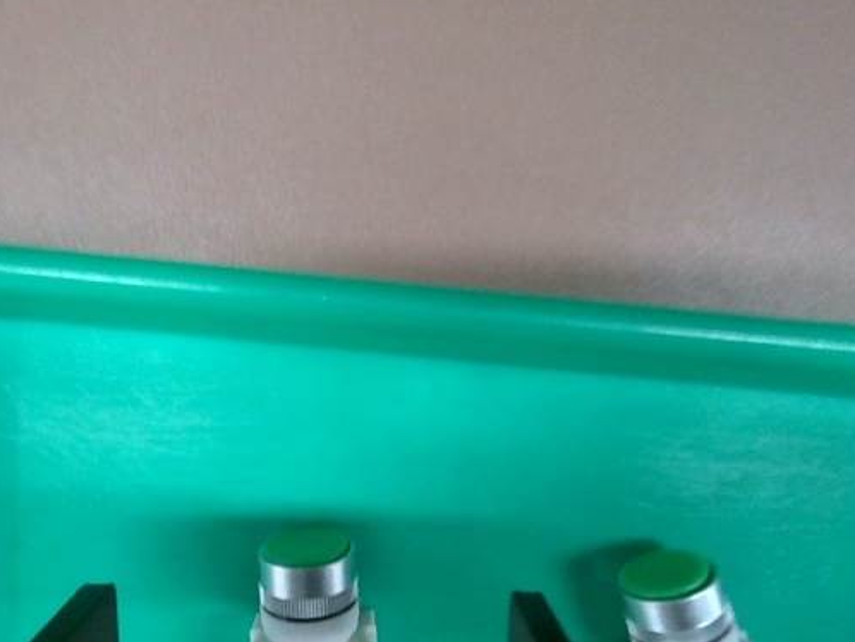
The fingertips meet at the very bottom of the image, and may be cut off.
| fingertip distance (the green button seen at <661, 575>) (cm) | 10 |
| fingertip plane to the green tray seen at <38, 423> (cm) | 4 |
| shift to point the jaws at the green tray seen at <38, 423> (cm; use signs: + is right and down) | [-8, -5] |
